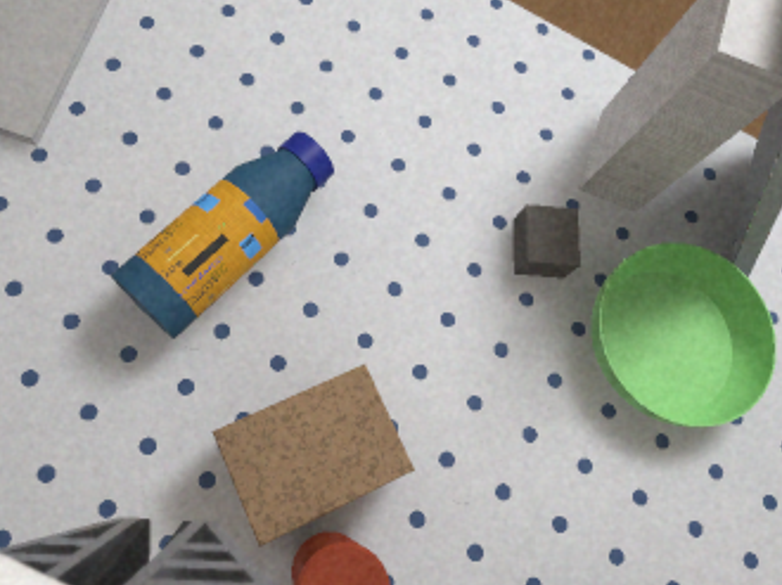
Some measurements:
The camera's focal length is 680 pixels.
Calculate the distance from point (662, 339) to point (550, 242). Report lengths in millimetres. 88 mm.
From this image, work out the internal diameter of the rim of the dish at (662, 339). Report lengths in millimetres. 99 mm.
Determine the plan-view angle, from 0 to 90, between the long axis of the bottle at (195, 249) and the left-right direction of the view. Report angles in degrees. 48 degrees.
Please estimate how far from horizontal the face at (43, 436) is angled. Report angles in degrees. 0 degrees.
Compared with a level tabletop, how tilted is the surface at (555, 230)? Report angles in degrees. 0 degrees.
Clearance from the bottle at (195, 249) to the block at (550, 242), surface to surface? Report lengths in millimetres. 107 mm.
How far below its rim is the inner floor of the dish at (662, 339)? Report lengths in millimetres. 24 mm.
